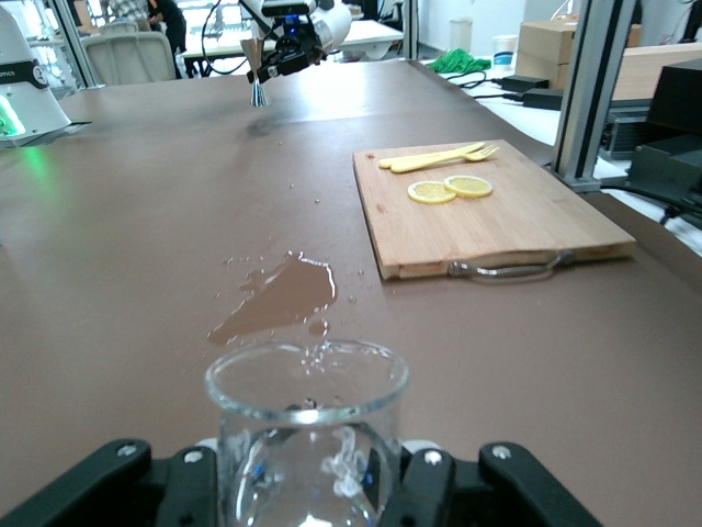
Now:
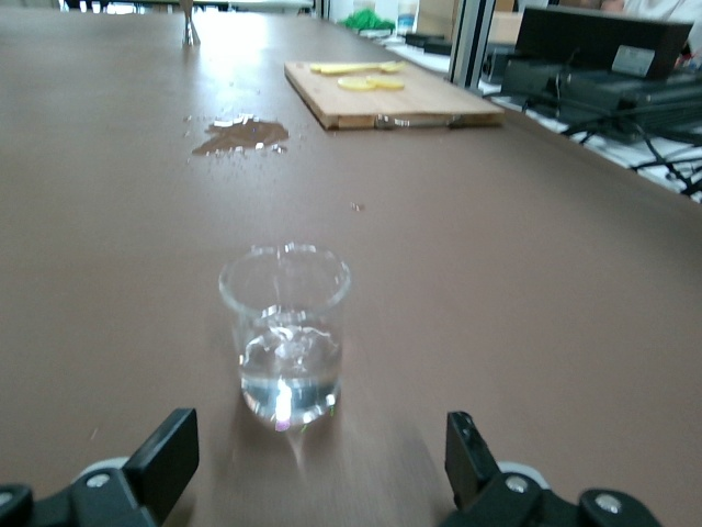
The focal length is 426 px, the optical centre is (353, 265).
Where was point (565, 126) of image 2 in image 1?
out of view
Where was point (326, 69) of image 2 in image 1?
[398, 166]
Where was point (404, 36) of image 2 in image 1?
[500, 82]
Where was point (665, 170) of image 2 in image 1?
out of view
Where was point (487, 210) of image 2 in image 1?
[613, 510]
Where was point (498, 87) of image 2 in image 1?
[623, 166]
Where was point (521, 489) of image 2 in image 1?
on the gripper
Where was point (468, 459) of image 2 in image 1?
on the gripper
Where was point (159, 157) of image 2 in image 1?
[174, 348]
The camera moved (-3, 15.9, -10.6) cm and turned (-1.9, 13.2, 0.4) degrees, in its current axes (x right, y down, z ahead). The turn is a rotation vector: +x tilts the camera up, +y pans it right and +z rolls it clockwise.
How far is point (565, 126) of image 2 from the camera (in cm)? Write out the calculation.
Same point in image 1: out of view, so can't triangulate
Estimated depth ≈ 57.4 cm
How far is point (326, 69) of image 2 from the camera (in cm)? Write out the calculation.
Same point in image 1: (398, 166)
Lens distortion: small
With the camera's turn undone = (398, 166) rotated by (1.9, -13.2, -0.4) degrees = (299, 151)
Disparity in y = 151 - 69 = 82 px
Pixels from centre = 151 - 265 = -114 px
Depth = (focal length · move down - pixels from centre · move ahead) / disparity = (426 · 15.9 - (-114) · (-10.6)) / 82 = (6773.4 - 1208.4) / 82 = 5565 / 82 = 67.9 cm
